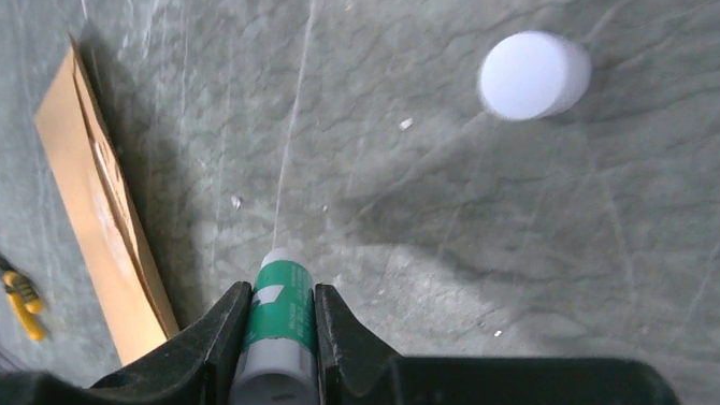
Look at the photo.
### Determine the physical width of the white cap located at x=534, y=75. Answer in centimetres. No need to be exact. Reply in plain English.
roughly 2 cm

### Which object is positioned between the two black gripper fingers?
A green-and-white glue stick

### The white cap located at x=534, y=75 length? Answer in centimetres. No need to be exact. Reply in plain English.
I'd put the white cap located at x=534, y=75 at 3 cm.

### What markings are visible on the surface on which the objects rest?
The surface is grey and bears pale scratches, darker crease-like lines and small light specks.

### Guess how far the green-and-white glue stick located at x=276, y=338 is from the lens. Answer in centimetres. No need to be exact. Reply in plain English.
Estimated at 11 cm.

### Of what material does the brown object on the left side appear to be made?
Cardboard or thick paper

